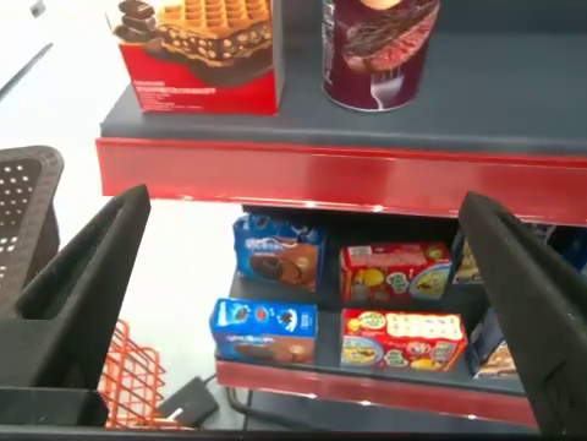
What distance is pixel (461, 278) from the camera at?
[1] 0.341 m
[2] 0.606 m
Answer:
[2]
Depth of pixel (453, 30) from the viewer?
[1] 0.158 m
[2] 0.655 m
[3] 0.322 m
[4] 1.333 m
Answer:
[3]
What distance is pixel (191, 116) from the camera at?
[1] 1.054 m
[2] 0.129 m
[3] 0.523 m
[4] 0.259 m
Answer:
[4]
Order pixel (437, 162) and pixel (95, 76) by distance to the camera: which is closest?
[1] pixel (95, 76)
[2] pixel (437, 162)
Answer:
[2]
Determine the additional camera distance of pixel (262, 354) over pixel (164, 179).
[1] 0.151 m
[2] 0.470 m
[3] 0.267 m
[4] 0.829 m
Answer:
[3]
